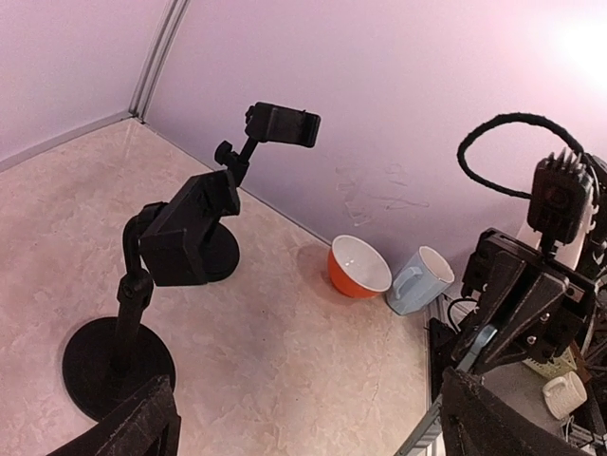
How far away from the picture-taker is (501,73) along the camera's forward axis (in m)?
0.471

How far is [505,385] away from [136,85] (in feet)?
3.285

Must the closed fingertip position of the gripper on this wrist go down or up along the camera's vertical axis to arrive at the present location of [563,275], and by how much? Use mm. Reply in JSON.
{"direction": "up", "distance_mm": 21}

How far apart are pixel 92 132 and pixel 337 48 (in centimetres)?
45.6

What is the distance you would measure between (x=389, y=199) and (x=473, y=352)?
1.642ft

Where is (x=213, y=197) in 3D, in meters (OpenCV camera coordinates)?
(-0.051, -0.018, 0.184)

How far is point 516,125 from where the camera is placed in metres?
0.504

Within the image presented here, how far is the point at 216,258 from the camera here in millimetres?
431

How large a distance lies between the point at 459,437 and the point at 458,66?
0.575 m

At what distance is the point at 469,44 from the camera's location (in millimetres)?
464

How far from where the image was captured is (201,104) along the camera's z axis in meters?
0.631

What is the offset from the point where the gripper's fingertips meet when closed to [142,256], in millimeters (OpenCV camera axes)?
(-70, -39, 37)

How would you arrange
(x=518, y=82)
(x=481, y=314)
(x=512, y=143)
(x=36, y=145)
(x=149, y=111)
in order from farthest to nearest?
(x=149, y=111)
(x=512, y=143)
(x=518, y=82)
(x=36, y=145)
(x=481, y=314)

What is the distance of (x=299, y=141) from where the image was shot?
34.6cm

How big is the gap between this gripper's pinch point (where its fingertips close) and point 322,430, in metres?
0.297

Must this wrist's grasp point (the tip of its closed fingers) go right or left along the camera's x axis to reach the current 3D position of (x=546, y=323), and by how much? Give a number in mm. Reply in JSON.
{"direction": "right", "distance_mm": 155}

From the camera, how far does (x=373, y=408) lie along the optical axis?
389mm

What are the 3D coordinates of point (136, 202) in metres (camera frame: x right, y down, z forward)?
(-0.242, -0.037, 0.441)

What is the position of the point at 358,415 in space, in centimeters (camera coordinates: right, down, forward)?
(6.8, 23.3, 37.1)

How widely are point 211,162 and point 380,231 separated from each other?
1.254ft

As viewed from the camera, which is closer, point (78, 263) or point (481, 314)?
point (481, 314)

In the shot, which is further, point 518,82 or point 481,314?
point 518,82

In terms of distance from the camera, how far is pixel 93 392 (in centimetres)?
22.8

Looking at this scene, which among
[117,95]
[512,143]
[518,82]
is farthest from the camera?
[117,95]

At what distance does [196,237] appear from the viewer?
0.166 m

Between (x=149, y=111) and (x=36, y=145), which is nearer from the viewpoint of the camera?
(x=36, y=145)

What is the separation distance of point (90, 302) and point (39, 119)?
327mm
